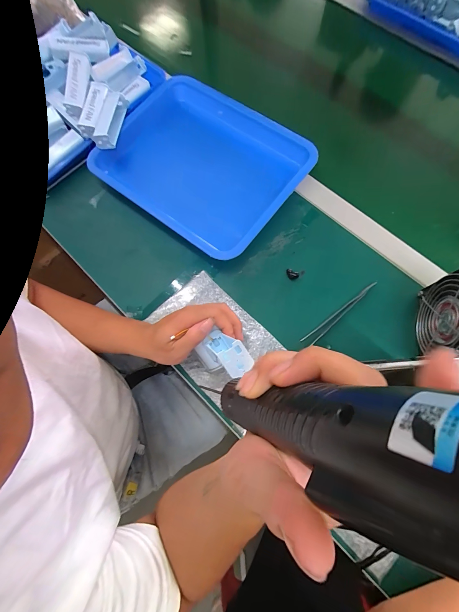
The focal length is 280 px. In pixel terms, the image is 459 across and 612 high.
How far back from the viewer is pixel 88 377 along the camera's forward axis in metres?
0.356

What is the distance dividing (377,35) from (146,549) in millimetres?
1040

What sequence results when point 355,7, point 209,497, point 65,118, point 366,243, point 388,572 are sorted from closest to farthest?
point 209,497 < point 388,572 < point 366,243 < point 65,118 < point 355,7

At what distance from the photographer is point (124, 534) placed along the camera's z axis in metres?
0.262

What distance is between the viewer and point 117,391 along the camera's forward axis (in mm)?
409

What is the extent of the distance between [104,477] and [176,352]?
152 millimetres

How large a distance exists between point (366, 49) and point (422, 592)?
1084 millimetres

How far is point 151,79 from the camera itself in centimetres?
57.0

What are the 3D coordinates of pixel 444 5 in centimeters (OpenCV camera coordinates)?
(41.3, -57.8, 53.4)

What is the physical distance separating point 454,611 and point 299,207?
1.693 ft

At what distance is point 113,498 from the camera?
29.1 cm

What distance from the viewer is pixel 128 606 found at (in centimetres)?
21.4

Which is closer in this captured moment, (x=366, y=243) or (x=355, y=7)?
(x=366, y=243)

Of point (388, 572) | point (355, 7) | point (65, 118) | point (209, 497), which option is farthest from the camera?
point (355, 7)

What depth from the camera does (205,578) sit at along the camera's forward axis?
254 mm

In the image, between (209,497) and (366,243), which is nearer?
(209,497)

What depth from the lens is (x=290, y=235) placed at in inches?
17.94

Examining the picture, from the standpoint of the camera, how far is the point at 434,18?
55.9 centimetres

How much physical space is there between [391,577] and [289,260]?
42.0 cm

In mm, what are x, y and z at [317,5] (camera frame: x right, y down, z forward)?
(218, -745, 689)

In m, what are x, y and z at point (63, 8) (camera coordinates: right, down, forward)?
(-0.349, -0.627, 0.584)

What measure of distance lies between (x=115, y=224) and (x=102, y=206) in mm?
44

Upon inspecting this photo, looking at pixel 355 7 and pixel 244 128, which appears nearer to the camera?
pixel 244 128
